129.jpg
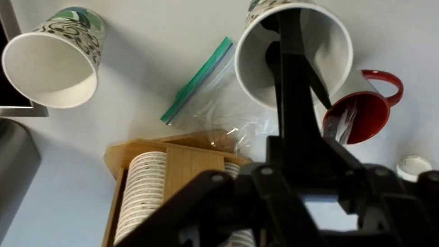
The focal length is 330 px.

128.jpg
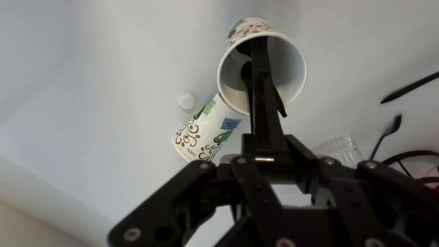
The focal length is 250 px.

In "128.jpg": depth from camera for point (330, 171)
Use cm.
Roughly 11.9cm from the viewpoint.
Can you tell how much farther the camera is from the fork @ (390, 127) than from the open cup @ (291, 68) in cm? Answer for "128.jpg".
Approximately 23.9cm.
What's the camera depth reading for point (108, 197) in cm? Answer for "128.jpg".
Close to 61.7cm.
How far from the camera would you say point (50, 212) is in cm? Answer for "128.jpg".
Approximately 65.0cm.
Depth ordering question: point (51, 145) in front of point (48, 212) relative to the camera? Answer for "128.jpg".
yes
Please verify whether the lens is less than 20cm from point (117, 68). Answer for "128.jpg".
no
